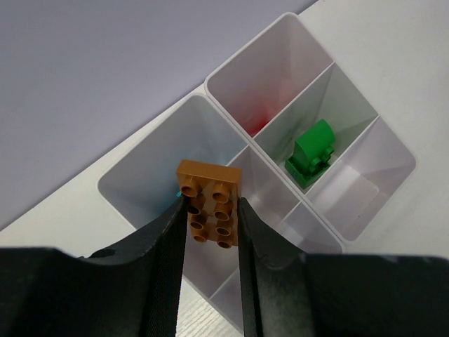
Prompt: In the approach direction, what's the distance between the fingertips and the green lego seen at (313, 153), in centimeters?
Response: 8.1

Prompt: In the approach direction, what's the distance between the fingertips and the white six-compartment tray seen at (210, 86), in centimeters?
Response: 8.9

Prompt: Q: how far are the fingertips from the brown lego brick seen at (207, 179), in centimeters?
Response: 2.1

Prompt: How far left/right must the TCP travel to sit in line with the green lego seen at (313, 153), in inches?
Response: 3.3 right

